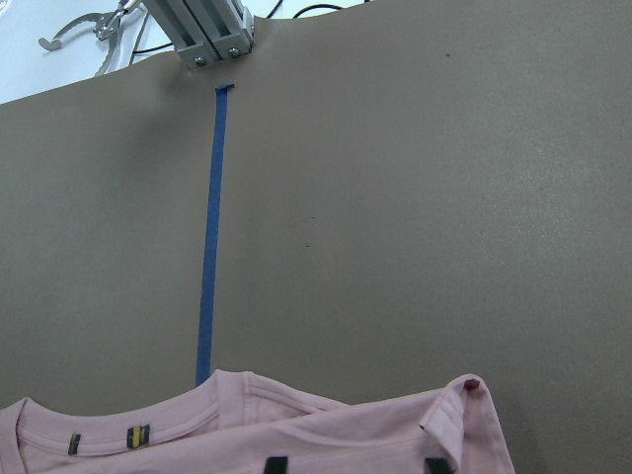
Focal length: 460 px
**Which is the far one, point (201, 41) or point (322, 420)?
1) point (201, 41) 2) point (322, 420)**
1) point (201, 41)

**Depth to point (308, 92), please.
1) 36.6 cm 2) 147.3 cm 3) 295.5 cm 4) 73.5 cm**
1) 36.6 cm

**Nearer to camera: point (351, 135), or point (501, 173)?
1) point (351, 135) 2) point (501, 173)**
2) point (501, 173)

**In this picture, how far from the camera is point (432, 43)?
1) 35.0 cm 2) 89.4 cm 3) 55.9 cm 4) 21.9 cm**
1) 35.0 cm

